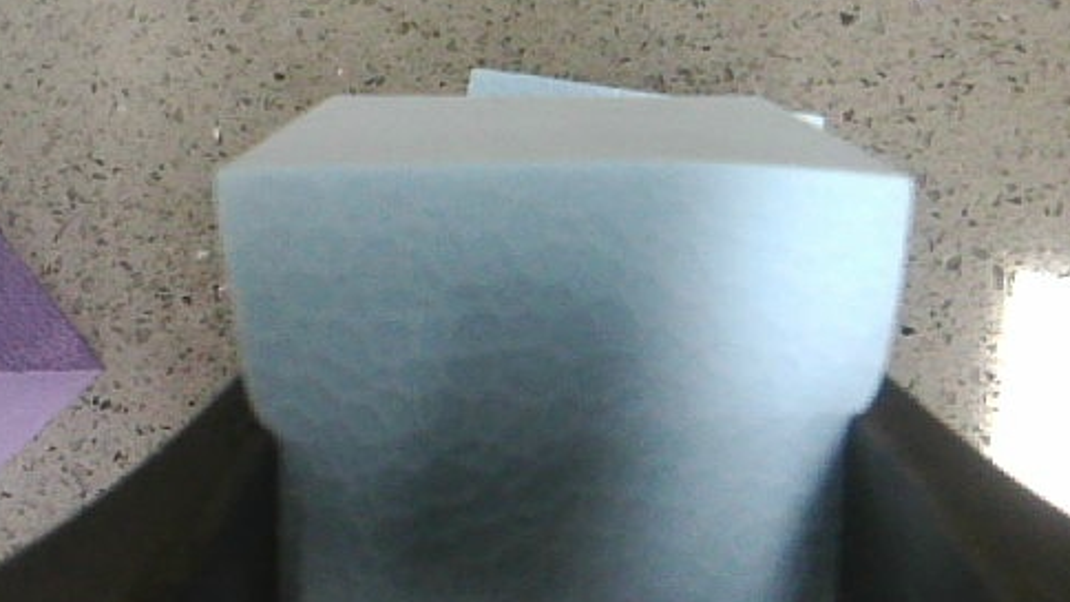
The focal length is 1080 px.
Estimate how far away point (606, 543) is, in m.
0.096
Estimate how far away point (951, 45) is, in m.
0.232
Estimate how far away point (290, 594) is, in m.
0.098
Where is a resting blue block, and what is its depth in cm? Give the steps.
Location: (567, 339)
Edges: (266, 422), (847, 422)
Apparent size = 847 - 266 = 581 px
Actual size ~ 5.1 cm
Depth = focal length * actual size / apparent size = 1080 * 5.1 / 581 = 9.5 cm
